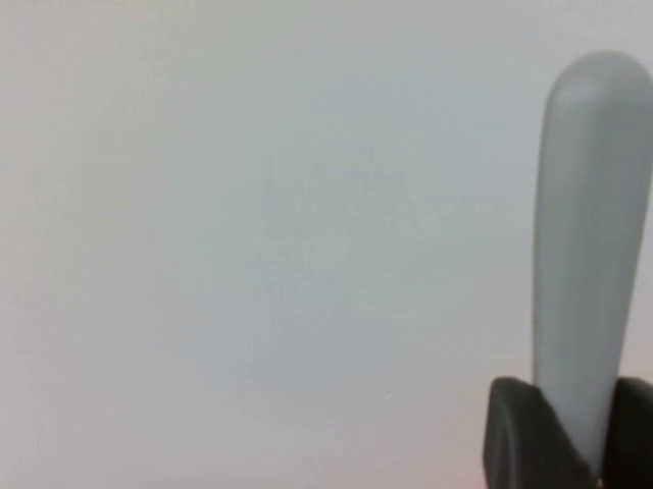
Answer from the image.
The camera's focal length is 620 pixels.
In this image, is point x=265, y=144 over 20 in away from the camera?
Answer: no
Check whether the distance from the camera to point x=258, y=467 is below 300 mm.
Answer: no
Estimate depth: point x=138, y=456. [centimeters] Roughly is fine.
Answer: I'd say 44 cm.
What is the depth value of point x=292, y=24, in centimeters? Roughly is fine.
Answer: Roughly 30 cm from the viewpoint.
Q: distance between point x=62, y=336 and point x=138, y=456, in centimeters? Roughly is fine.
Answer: 10 cm
